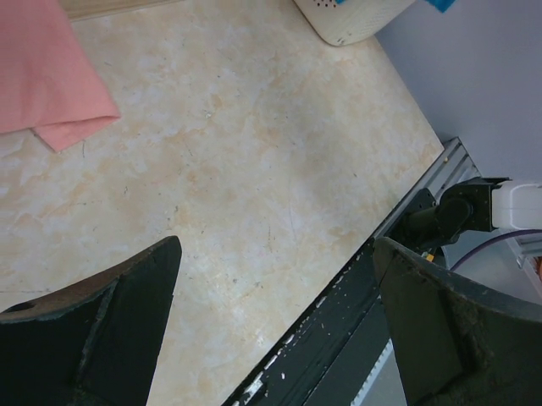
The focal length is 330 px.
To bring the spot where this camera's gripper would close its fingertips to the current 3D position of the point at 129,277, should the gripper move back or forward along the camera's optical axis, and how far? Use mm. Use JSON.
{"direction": "back", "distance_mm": 48}

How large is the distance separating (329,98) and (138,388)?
1.666ft

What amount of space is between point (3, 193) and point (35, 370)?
28.7 centimetres

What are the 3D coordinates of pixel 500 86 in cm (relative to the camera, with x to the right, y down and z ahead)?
(43.2, -22.4, 62.6)

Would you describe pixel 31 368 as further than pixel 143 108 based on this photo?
No

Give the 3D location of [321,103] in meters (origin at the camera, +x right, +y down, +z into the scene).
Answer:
(0.073, -0.159, 0.525)

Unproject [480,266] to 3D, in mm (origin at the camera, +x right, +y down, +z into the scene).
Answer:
(398, 121, 635)

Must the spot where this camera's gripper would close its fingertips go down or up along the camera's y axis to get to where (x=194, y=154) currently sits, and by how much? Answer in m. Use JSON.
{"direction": "up", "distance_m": 0.076}

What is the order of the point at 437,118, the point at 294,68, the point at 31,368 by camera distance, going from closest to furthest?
the point at 31,368 < the point at 294,68 < the point at 437,118

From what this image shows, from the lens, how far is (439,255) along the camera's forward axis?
0.576 metres

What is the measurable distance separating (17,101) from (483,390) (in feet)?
1.206

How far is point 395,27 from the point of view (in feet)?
2.217

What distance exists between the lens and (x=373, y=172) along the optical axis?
1.796 ft

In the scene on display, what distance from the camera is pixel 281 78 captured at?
494 mm

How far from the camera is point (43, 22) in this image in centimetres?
28.1

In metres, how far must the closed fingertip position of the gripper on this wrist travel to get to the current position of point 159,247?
0.050

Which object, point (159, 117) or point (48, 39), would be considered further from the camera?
point (159, 117)

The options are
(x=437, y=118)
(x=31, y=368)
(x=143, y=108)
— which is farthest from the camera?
(x=437, y=118)

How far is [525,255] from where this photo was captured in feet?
2.436

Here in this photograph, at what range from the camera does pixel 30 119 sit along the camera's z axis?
0.293 metres

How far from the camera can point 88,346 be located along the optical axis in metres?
0.080

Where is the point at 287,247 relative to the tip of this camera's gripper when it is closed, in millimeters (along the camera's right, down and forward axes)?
(14, 36, 268)

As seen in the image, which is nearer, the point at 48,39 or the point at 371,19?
the point at 48,39

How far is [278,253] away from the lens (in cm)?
40.7

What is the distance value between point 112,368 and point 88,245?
0.247 m

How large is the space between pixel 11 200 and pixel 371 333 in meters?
0.431

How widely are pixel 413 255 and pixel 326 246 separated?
1.111 feet
